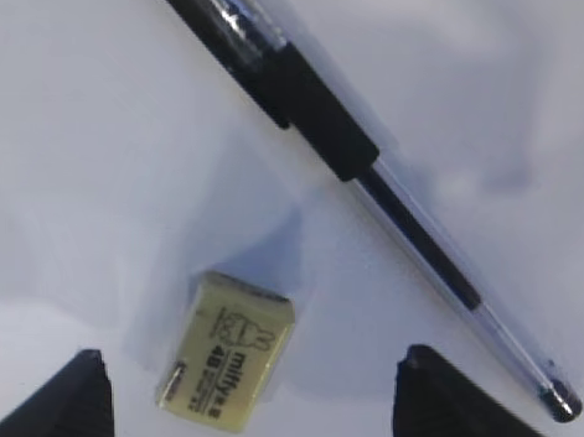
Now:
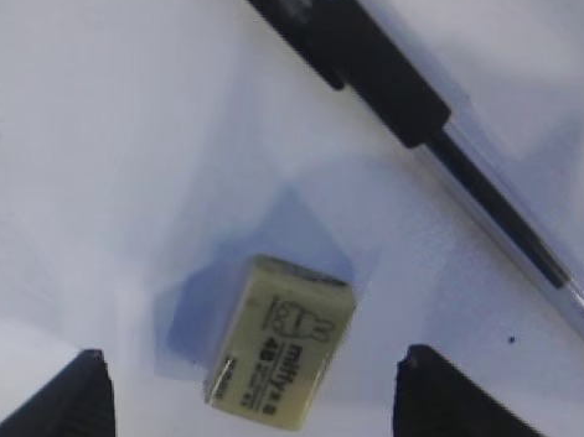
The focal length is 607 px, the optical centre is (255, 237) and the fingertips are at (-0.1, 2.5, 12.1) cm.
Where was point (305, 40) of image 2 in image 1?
[257, 86]
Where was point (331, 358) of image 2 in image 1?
[272, 365]
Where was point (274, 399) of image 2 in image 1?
[219, 403]
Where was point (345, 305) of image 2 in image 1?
[286, 318]
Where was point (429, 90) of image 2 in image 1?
[362, 134]
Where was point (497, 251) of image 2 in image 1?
[420, 277]
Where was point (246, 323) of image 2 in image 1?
[196, 332]
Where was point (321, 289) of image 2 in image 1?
[265, 303]
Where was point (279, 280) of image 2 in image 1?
[227, 293]
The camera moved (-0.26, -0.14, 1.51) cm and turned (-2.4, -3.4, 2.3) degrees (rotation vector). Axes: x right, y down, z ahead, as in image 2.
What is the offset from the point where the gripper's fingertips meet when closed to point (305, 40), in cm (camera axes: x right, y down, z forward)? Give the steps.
Match in image 1: (257, 86)
Lens distortion: small
With the camera's turn undone = (257, 86) rotated by (2.4, 3.4, -2.3) degrees = (287, 58)
Parallax in x = 287 - 305 = -18 px
Pixels from centre = 287 - 255 = 32 px
Depth = (focal length * move right - pixels from centre * move ahead) / parallax = (607 * (-0.26) - 32 * 1.51) / (-18) = (-157.82 - 48.32) / (-18) = -206.14 / (-18) = 11.5 cm
Right of the camera = (x - centre x) * depth / focal length = (305 - 255) * 11.5 / 607 = 0.9 cm
Down from the camera = (y - centre y) * depth / focal length = (40 - 237) * 11.5 / 607 = -3.7 cm
Offset = (right, down, depth) - fingertips = (0.9, -3.7, 11.5) - (-0.1, 2.5, 12.1) = (1.0, -6.2, -0.6) cm
Would the fingertips close on that exact spot? no
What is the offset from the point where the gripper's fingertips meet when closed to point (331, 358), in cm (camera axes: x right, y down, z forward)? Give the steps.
Match in image 1: (272, 365)
Lens distortion: small
With the camera's turn undone = (272, 365) rotated by (2.4, 3.4, -2.3) degrees = (312, 338)
Parallax in y = 338 - 358 = -20 px
Pixels from centre = 338 - 237 = 101 px
Depth = (focal length * move down - pixels from centre * move ahead) / parallax = (607 * (-0.14) - 101 * 1.51) / (-20) = (-84.98 - 152.51) / (-20) = -237.49 / (-20) = 11.9 cm
Right of the camera = (x - centre x) * depth / focal length = (331 - 255) * 11.9 / 607 = 1.5 cm
Down from the camera = (y - centre y) * depth / focal length = (358 - 237) * 11.9 / 607 = 2.4 cm
Offset = (right, down, depth) - fingertips = (1.5, 2.4, 11.9) - (-0.1, 2.5, 12.1) = (1.6, -0.1, -0.2) cm
Would the fingertips close on that exact spot? yes
